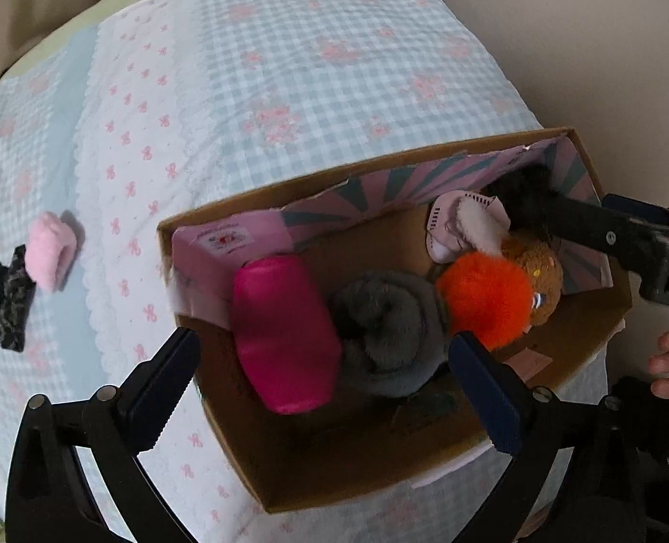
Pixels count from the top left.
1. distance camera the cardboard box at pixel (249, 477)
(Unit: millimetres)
about 122mm
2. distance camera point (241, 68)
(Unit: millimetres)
about 272mm
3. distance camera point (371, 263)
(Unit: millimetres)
about 235mm
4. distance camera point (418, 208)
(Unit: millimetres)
about 242mm
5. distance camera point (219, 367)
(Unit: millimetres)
about 151mm
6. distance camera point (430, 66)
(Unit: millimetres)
about 304mm
